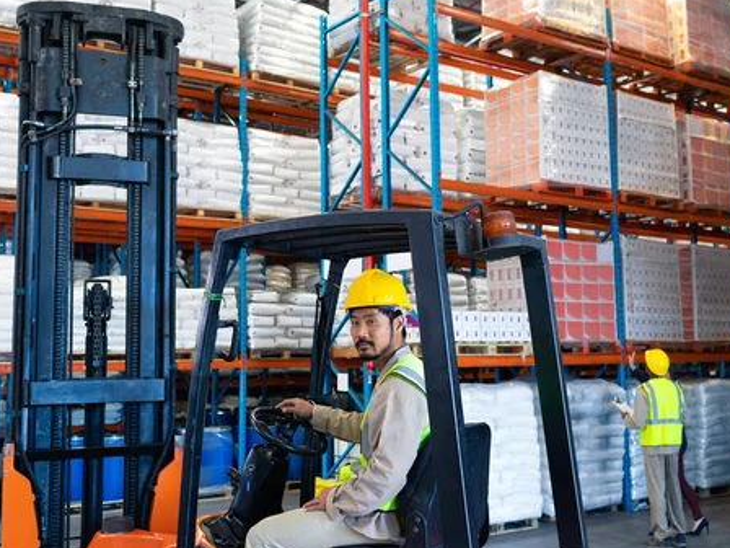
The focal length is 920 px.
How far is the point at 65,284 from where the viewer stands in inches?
143

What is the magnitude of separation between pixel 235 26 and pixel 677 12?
16.5 feet

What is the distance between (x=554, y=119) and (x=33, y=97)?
6.16m

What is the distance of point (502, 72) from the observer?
10.3 m

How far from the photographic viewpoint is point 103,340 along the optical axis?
12.1ft

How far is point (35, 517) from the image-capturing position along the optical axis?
328 cm

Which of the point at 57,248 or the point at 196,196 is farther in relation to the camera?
the point at 196,196

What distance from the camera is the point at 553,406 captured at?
307 cm

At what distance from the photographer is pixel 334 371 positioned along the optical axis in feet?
29.9

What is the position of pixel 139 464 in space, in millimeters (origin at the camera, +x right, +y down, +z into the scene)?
(-908, 763, 3741)

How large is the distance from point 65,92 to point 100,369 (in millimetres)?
1108

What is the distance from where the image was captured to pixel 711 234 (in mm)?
12201

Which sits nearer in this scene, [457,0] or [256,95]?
[256,95]

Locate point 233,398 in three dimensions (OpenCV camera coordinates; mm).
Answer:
(-1794, 1705, 12691)

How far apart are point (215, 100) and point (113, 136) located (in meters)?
2.36

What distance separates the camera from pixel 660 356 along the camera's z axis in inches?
301

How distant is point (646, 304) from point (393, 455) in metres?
7.73

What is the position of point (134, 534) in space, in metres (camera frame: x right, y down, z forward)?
(-0.82, 0.92, 3.32)

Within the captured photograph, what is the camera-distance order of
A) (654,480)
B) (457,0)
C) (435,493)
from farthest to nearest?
(457,0)
(654,480)
(435,493)

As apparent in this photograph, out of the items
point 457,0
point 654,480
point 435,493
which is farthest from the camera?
point 457,0

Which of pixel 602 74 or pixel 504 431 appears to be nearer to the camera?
pixel 504 431

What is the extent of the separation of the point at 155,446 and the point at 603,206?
268 inches

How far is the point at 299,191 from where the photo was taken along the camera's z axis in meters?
10.9
